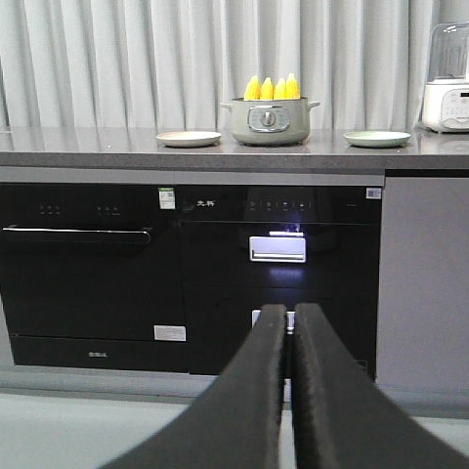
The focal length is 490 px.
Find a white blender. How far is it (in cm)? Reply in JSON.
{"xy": [455, 79], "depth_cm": 167.6}
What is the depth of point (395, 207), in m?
1.345
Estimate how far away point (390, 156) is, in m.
1.297
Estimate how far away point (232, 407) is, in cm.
7.3
